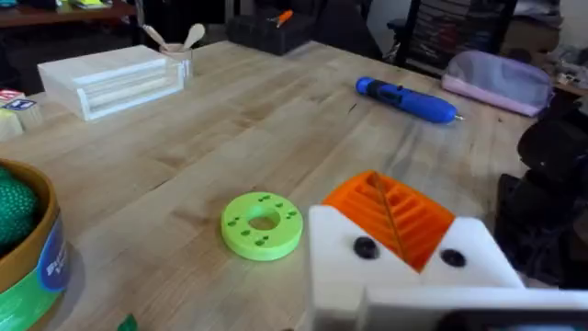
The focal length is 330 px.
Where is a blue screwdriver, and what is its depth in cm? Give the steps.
Position in the image: (425, 106)
Opposite edges: (356, 83), (462, 119)
Size in pixels = √((462 - 356)² + (119 - 83)²) = 112 px
Real size ≈ 23.5 cm
Distance from the camera = focal length · real size / size in pixels = 330 · 23.5 / 112 = 69.2 cm
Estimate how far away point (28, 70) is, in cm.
241.1
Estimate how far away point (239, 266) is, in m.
0.341
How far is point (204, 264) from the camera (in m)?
0.336
